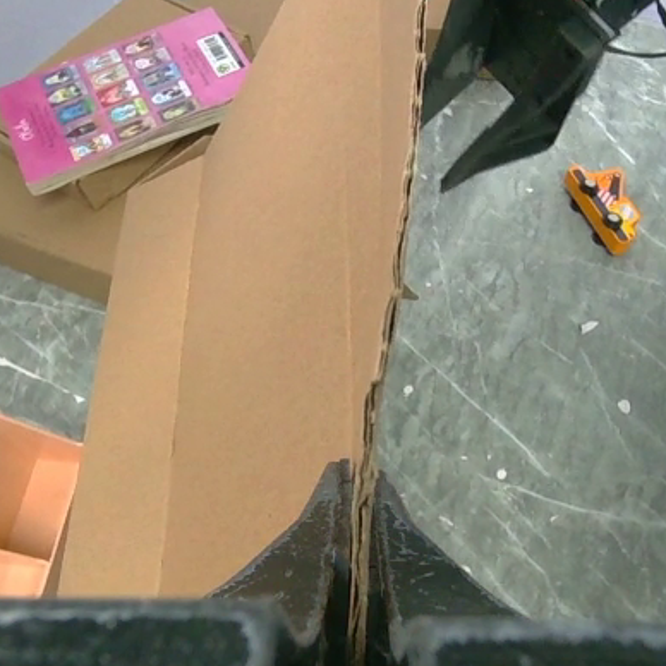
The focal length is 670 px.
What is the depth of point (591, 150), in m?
0.61
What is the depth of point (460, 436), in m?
0.49
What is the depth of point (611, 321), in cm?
52.6
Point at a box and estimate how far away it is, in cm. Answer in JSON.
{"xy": [146, 7], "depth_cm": 59.5}
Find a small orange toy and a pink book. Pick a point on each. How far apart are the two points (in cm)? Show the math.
Small orange toy: pixel (611, 213), depth ≈ 54.2 cm
Pink book: pixel (160, 84), depth ≈ 53.6 cm
Gap across the image ≈ 37.8 cm
Depth gap = 54.2 - 53.6 = 0.6 cm
Straight-line distance = sqrt(gap across the image^2 + depth gap^2) = sqrt(37.8^2 + 0.6^2) = 37.8 cm
